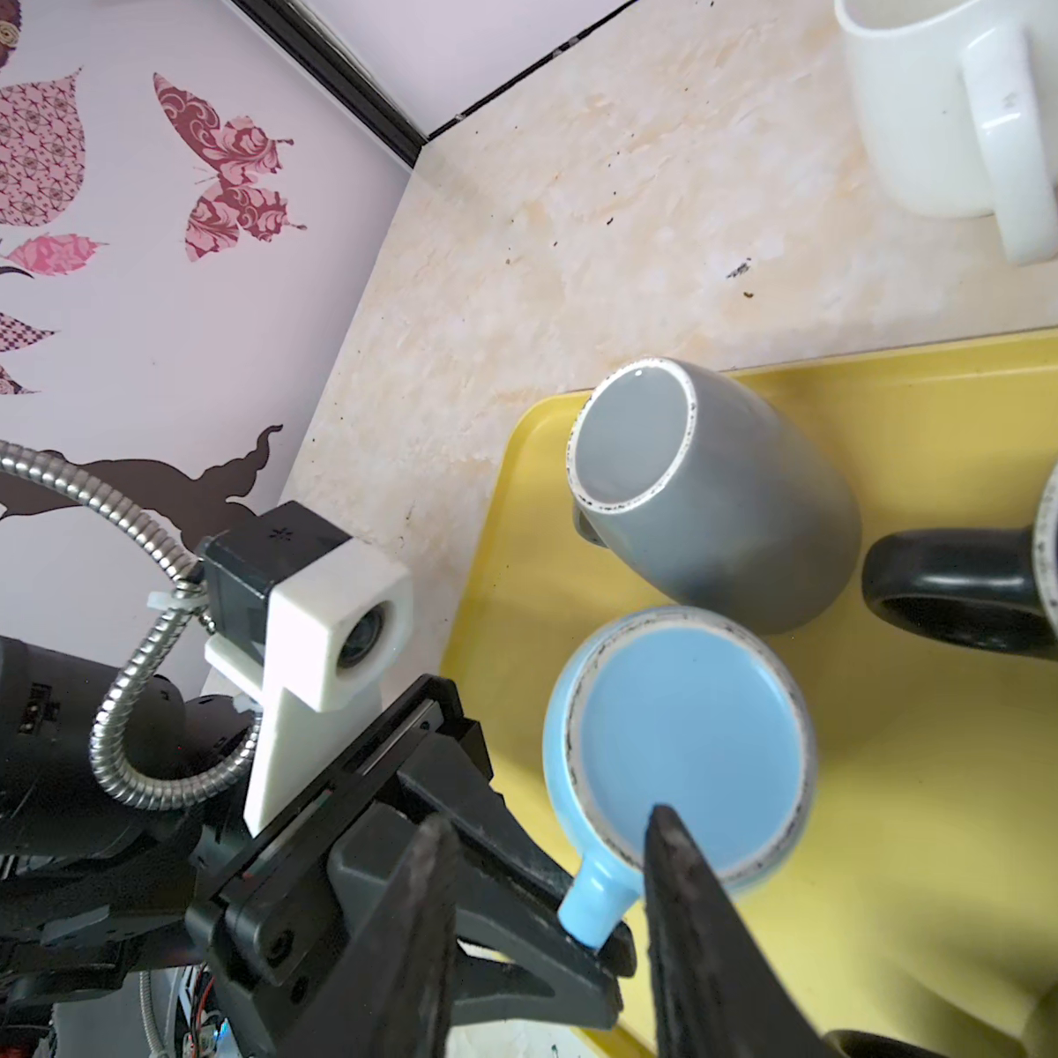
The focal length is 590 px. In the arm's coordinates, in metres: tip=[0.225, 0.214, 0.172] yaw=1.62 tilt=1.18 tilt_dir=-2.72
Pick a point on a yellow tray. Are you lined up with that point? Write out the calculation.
Yellow tray: pixel (1007, 850)
Going straight down, the gripper lands at: (876, 887)
Gap right in the image ≈ 0.038 m
Gap up in the image ≈ 0.008 m
Image right, in the arm's axes = (cos(yaw), sin(yaw)) = (cos(1.62), sin(1.62)) = (-0.049, 0.999)
Image up, in the arm's axes = (-sin(yaw), cos(yaw)) = (-0.999, -0.049)
Move = gap right · image right + gap up · image up = 0.038 · (-0.049, 0.999) + 0.008 · (-0.999, -0.049) = (-0.010, 0.038) m
Goal = tip + move = (0.225, 0.214) + (-0.010, 0.038) = (0.215, 0.252) m
Distance to move = √((-0.010)² + 0.038²) = 0.039 m
Lined up (within 0.02 m)? 0.039 ≥ 0.02, so no
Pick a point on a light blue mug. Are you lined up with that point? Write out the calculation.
Light blue mug: pixel (678, 721)
Going straight down, the gripper lands at: (876, 887)
Gap right in the image ≈ -0.004 m
Gap up in the image ≈ 0.029 m
Image right, in the arm's axes = (cos(yaw), sin(yaw)) = (cos(1.62), sin(1.62)) = (-0.049, 0.999)
Image up, in the arm's axes = (-sin(yaw), cos(yaw)) = (-0.999, -0.049)
Move = gap right · image right + gap up · image up = -0.004 · (-0.049, 0.999) + 0.029 · (-0.999, -0.049) = (-0.029, -0.005) m
Goal = tip + move = (0.225, 0.214) + (-0.029, -0.005) = (0.196, 0.209) m
Distance to move = √((-0.029)² + (-0.005)²) = 0.029 m
Lined up (within 0.02 m)? 0.029 ≥ 0.02, so no
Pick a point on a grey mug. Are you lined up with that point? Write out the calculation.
Grey mug: pixel (707, 494)
Going straight down, the gripper lands at: (876, 887)
Gap right in the image ≈ 0.009 m, ignoring height (the point only appears left of the landing spot because of the viewpoint)
Gap up in the image ≈ 0.090 m
Image right, in the arm's axes = (cos(yaw), sin(yaw)) = (cos(1.62), sin(1.62)) = (-0.049, 0.999)
Image up, in the arm's axes = (-sin(yaw), cos(yaw)) = (-0.999, -0.049)
Move = gap right · image right + gap up · image up = 0.009 · (-0.049, 0.999) + 0.090 · (-0.999, -0.049) = (-0.090, 0.005) m
Goal = tip + move = (0.225, 0.214) + (-0.090, 0.005) = (0.135, 0.219) m
Distance to move = √((-0.090)² + 0.005²) = 0.090 m
Lined up (within 0.02 m)? 0.090 ≥ 0.02, so no
